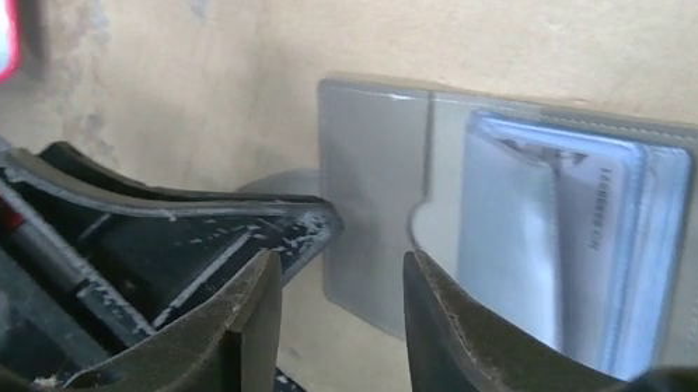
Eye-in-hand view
Is my end effector aligned on the grey card holder @ (x=395, y=163) inside 3.3 centimetres? Answer yes or no. No
Estimate the camera's range to the grey card holder @ (x=395, y=163). Use centimetres. 24.5
